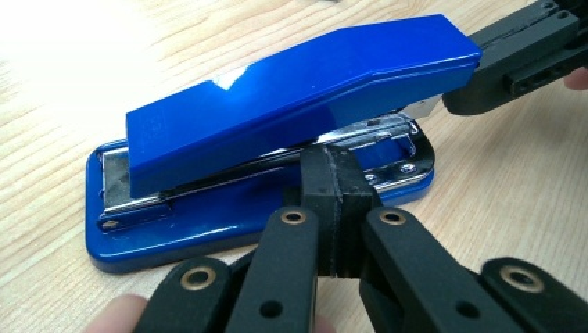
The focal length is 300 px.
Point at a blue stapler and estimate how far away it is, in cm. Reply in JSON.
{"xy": [236, 122], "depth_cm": 8.1}
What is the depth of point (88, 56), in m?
0.154
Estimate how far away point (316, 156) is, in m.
0.083
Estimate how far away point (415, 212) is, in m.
0.125
